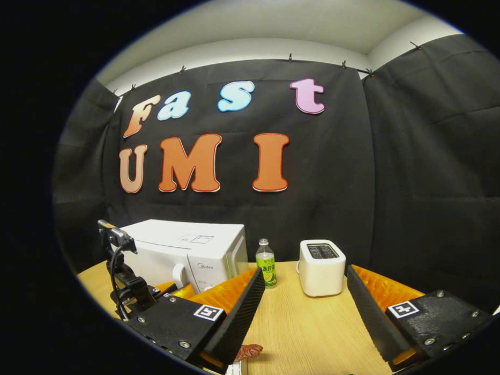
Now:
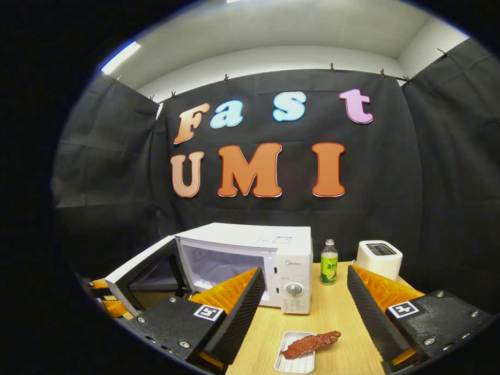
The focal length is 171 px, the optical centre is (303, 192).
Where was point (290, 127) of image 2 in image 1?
[233, 117]
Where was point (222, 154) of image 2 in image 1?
[163, 146]
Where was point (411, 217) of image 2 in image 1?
[362, 213]
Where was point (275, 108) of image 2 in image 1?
[220, 98]
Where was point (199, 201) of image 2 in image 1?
[142, 197]
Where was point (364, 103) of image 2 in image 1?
[316, 93]
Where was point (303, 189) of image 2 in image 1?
[243, 183]
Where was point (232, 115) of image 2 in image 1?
[179, 106]
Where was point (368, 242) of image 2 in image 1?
[310, 242]
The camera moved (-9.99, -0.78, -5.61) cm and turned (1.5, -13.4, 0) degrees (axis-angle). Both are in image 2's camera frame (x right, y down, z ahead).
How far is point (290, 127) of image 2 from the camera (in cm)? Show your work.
Match in image 1: (233, 117)
Lens distortion: too large to triangulate
Estimated depth ≈ 85.4 cm
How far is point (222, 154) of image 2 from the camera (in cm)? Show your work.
Match in image 1: (163, 146)
Lens distortion: too large to triangulate
Estimated depth ≈ 86.0 cm
